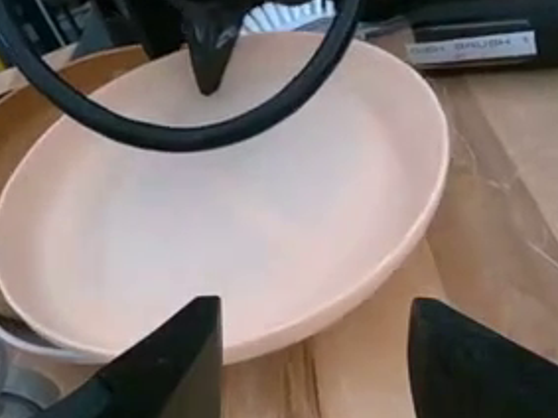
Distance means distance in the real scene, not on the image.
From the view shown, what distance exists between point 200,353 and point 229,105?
0.23m

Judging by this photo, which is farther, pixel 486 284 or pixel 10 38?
pixel 486 284

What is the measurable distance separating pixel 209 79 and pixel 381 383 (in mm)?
159

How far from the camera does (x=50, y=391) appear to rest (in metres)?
0.26

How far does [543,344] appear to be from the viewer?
0.696 ft

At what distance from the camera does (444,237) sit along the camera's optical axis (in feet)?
0.85

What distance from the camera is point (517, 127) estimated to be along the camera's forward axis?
294 millimetres

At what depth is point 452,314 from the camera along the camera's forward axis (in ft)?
0.32

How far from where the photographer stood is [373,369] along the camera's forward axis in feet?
0.74

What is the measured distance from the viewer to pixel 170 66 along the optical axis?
0.31 metres

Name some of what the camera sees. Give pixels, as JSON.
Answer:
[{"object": "peach-pink dish", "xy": [223, 213]}]

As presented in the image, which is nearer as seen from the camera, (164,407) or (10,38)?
(164,407)

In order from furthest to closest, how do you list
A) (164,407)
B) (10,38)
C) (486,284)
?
1. (486,284)
2. (10,38)
3. (164,407)

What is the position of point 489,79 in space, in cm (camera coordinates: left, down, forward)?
(-10.5, -6.4, 32.6)

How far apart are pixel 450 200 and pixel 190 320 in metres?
0.20

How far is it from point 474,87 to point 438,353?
0.26m

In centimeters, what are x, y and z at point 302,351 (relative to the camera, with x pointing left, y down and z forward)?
(-0.8, 5.4, 24.0)

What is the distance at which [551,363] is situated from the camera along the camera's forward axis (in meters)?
0.08
